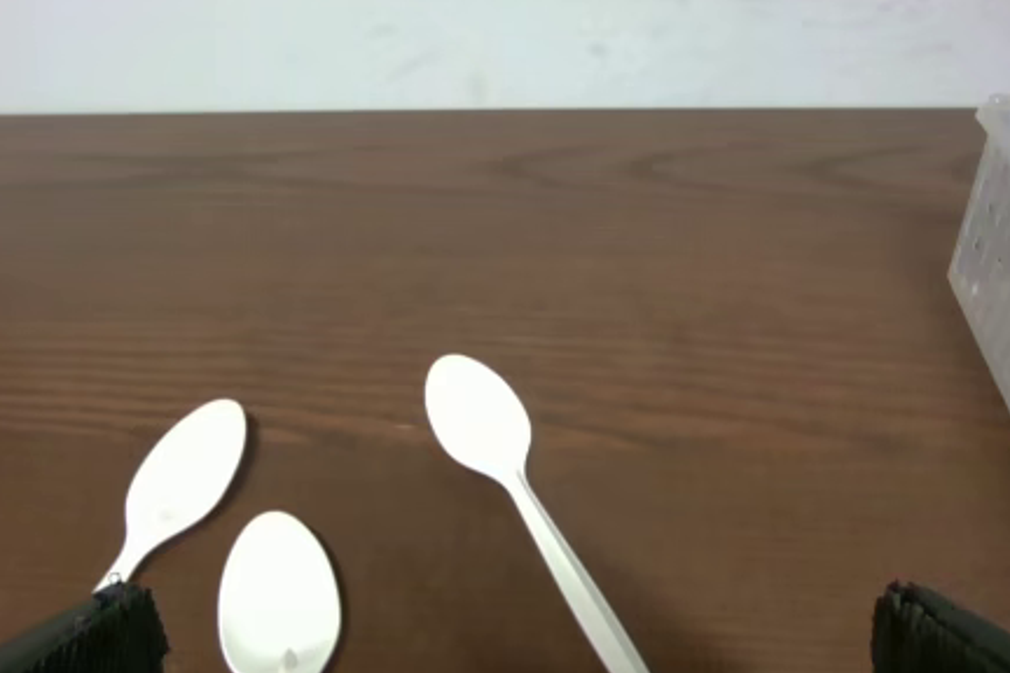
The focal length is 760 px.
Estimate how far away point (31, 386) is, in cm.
34.0
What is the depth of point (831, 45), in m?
0.53
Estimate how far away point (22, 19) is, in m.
0.55
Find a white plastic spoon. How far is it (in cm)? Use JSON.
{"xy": [277, 599], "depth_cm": 24.3}
